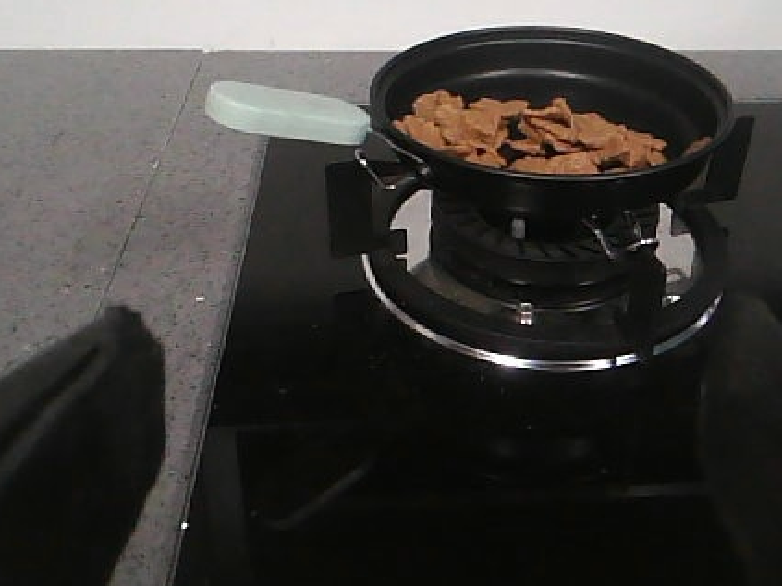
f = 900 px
What size is the pale green handle along its longest edge?
A. 6 centimetres
B. 3 centimetres
Answer: A
